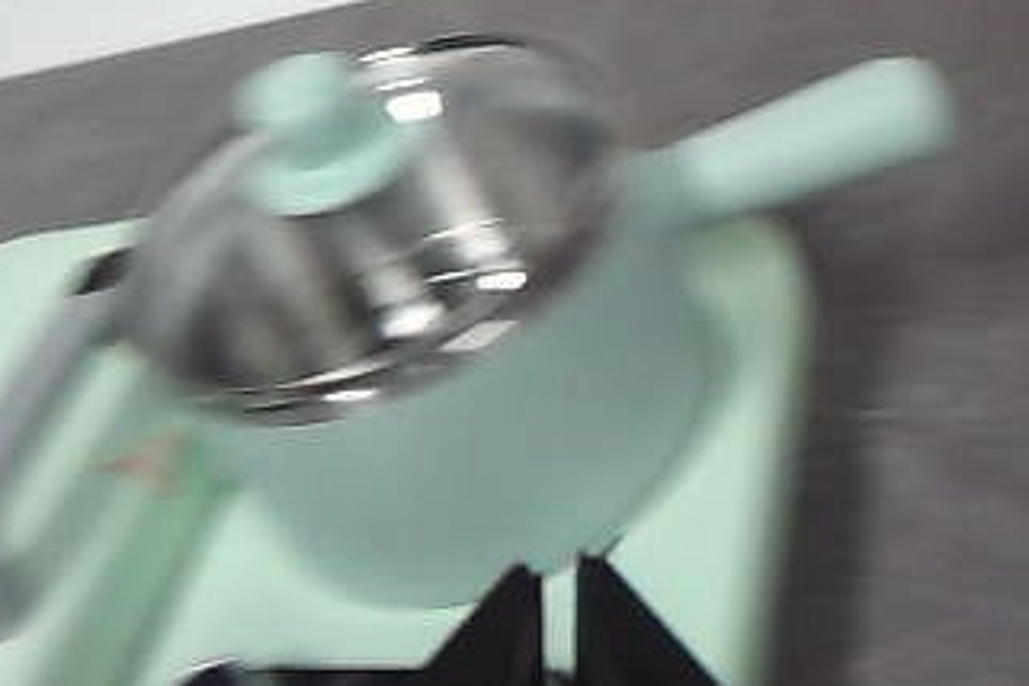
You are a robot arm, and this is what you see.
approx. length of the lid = 5.8 in
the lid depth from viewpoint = 15.6 in
